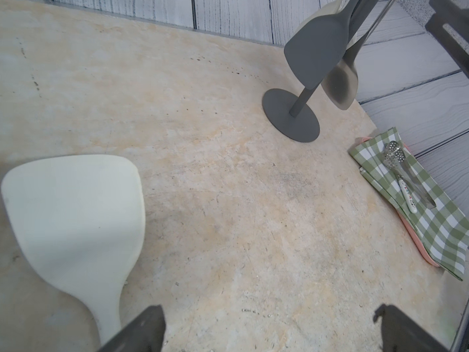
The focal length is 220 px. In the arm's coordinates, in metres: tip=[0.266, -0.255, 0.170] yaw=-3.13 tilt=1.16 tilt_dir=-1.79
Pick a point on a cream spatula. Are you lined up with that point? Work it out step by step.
Cream spatula: pixel (76, 208)
Spot straight below the gripper: (188, 339)
Offset right in the image ≈ -0.123 m
Offset up in the image ≈ 0.090 m
Image right, in the arm's axes = (cos(yaw), sin(yaw)) = (cos(-3.13), sin(-3.13)) = (-1.000, -0.012)
Image up, in the arm's axes = (-sin(yaw), cos(yaw)) = (0.012, -1.000)
Move = offset right * image right + offset up * image up = -0.123 * (-1.000, -0.012) + 0.090 * (0.012, -1.000) = (0.124, -0.089) m
Target = tip + move = (0.266, -0.255) + (0.124, -0.089) = (0.390, -0.344) m
Distance to move = sqrt(0.124^2 + (-0.089)^2) = 0.153 m
Lined up (within 0.02 m)? 0.153 >= 0.02, so no
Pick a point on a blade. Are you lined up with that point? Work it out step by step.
Blade: pixel (315, 50)
Spot straight below the gripper: (188, 339)
Offset right in the image ≈ 0.090 m
Offset up in the image ≈ 0.333 m
Image right, in the arm's axes = (cos(yaw), sin(yaw)) = (cos(-3.13), sin(-3.13)) = (-1.000, -0.012)
Image up, in the arm's axes = (-sin(yaw), cos(yaw)) = (0.012, -1.000)
Move = offset right * image right + offset up * image up = 0.090 * (-1.000, -0.012) + 0.333 * (0.012, -1.000) = (-0.086, -0.334) m
Target = tip + move = (0.266, -0.255) + (-0.086, -0.334) = (0.180, -0.589) m
Distance to move = sqrt((-0.086)^2 + (-0.334)^2) = 0.345 m
Lined up (within 0.02 m)? 0.345 >= 0.02, so no
